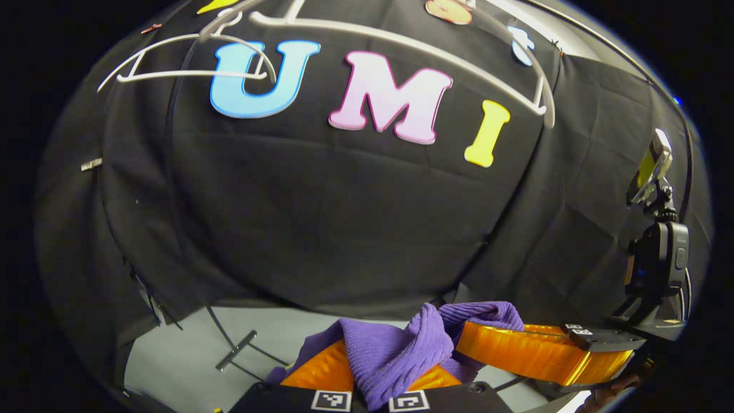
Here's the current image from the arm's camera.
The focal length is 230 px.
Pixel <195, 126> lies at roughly 522 mm from the camera.
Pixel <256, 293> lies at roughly 872 mm from the camera.
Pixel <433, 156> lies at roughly 733 mm from the camera.
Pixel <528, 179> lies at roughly 830 mm from the camera.
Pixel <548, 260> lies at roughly 749 mm from the camera.
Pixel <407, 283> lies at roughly 1012 mm from the camera.
